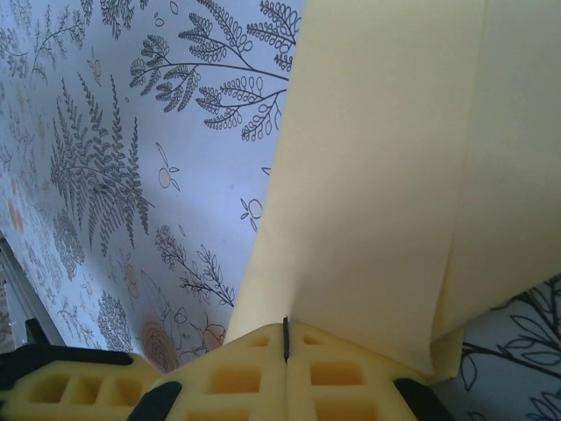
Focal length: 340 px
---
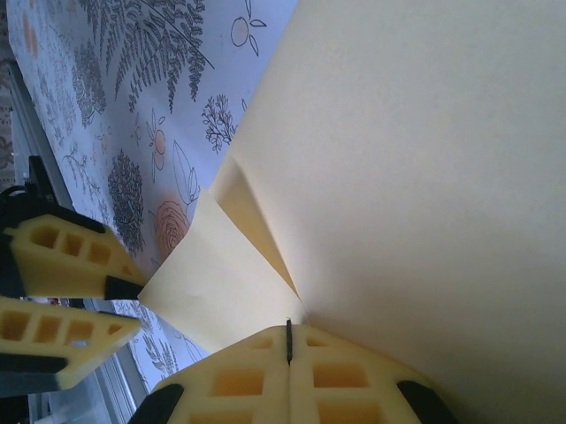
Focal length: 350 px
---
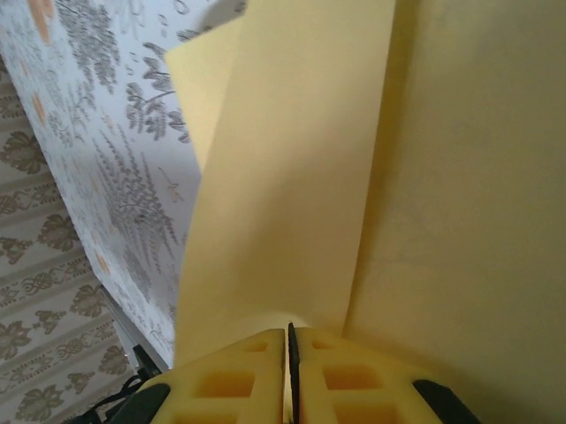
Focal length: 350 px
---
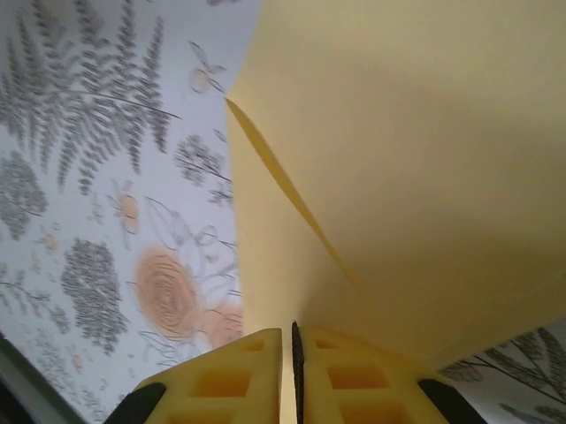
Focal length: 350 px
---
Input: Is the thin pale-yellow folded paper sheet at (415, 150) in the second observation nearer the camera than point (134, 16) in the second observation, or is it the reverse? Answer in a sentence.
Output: The thin pale-yellow folded paper sheet at (415, 150) in the second observation is the nearer one.
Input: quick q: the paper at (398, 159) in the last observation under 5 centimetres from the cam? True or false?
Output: false
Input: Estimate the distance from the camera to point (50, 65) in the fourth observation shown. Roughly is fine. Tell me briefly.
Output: Maybe 17 centimetres.
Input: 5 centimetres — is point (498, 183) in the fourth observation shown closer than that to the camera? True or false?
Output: false
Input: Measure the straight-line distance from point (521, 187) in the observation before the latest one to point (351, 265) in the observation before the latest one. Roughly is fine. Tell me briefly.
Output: ~4 centimetres
